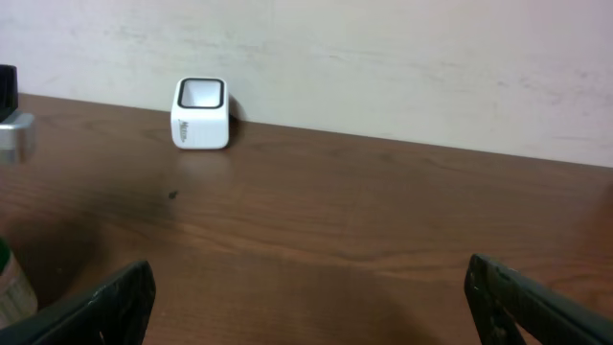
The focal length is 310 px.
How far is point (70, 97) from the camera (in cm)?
64.3
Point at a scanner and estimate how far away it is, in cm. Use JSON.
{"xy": [200, 113], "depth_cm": 47.1}
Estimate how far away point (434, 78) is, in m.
0.520
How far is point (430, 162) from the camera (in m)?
0.537
